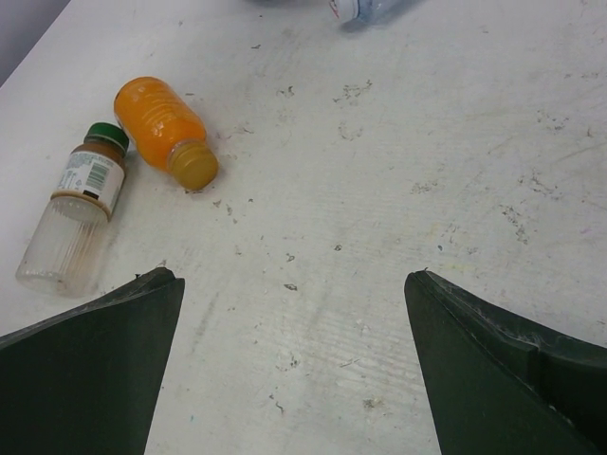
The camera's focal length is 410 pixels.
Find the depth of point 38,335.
83 millimetres
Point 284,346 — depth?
280 millimetres
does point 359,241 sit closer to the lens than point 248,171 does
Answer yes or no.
yes
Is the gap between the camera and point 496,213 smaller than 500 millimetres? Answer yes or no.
yes
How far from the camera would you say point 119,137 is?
410 millimetres
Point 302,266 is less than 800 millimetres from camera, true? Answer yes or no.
yes
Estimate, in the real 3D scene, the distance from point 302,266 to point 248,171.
115 millimetres
